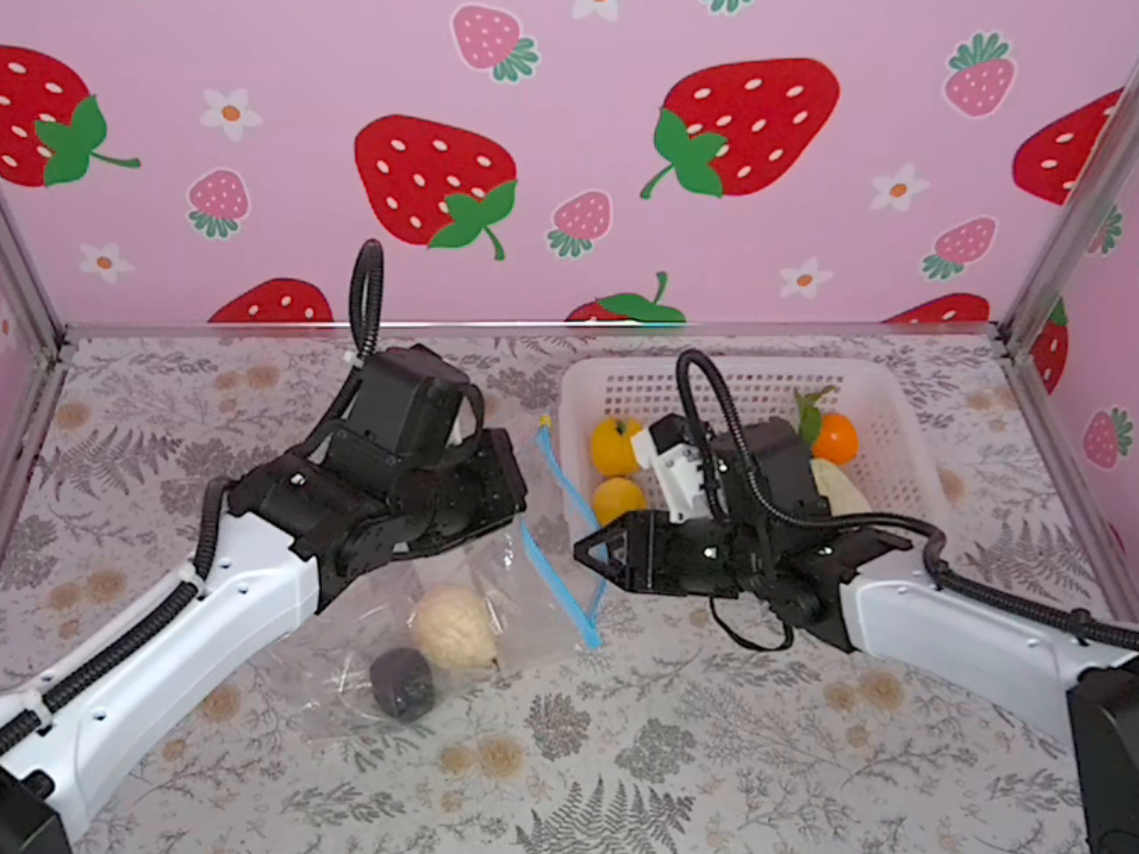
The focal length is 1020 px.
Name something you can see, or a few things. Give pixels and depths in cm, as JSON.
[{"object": "green leaf toy", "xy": [813, 420], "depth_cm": 106.7}]
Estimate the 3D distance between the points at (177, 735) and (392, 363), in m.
0.50
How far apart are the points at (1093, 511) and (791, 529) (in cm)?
61.7
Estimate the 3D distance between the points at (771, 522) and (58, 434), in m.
0.81
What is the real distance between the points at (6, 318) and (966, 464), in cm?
110.6
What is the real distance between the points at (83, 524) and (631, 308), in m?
0.68
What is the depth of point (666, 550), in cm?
80.8
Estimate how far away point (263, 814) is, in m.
0.88
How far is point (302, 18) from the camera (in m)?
0.98
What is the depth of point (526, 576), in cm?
102.6
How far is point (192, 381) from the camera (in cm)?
119.6
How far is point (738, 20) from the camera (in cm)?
98.7
